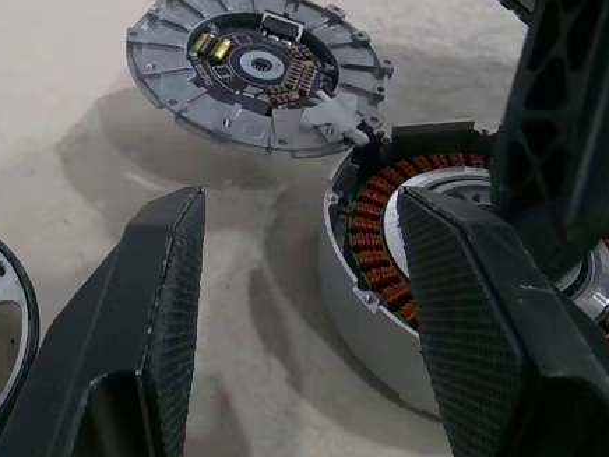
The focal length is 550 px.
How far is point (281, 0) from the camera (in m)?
0.20
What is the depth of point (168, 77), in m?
0.16
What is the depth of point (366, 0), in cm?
31.3
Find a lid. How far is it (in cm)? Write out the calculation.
Location: (261, 70)
Edges: (134, 25), (381, 108)
Span in the image = √((381 - 134)² + (108 - 25)²) = 261 px
True span ≈ 8.2 cm
Distance = focal length × true span / span in the image = 550 × 8.2 / 261 = 17.3 cm
